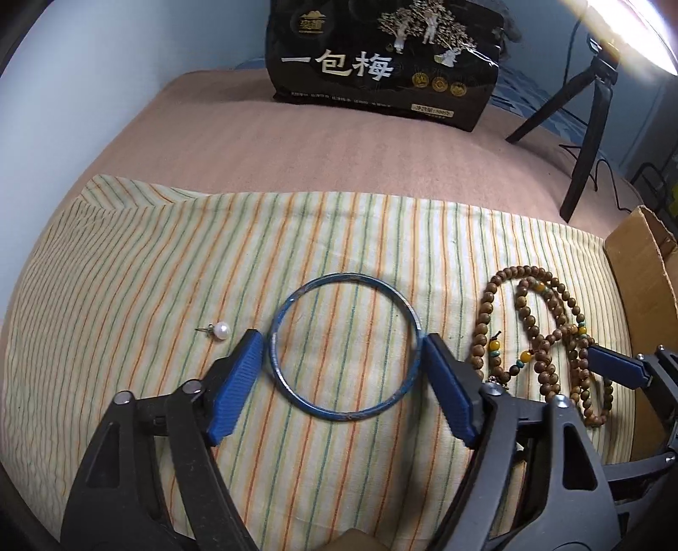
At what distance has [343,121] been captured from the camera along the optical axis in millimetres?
221

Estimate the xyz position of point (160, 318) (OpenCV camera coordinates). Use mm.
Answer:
(-93, 26, 110)

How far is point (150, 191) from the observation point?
155 mm

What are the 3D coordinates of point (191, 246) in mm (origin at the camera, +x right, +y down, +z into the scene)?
(-86, -12, 134)

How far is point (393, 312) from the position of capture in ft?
0.400

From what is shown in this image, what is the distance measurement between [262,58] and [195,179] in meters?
0.503

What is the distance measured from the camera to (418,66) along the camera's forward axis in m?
0.190

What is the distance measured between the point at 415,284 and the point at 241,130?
20.3 cm

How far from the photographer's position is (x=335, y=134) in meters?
0.206

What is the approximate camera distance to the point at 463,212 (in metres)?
0.158

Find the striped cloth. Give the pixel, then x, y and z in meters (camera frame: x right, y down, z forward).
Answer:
(170,263), at (-0.098, -0.002, 0.127)

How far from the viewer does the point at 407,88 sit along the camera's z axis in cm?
20.8

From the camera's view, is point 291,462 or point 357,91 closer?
point 291,462

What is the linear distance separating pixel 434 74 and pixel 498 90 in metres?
0.438

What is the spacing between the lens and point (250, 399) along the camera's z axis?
97 mm

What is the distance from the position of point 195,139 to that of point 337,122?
137 mm

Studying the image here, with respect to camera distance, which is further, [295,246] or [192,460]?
[295,246]

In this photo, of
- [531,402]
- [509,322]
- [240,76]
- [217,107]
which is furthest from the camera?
[240,76]
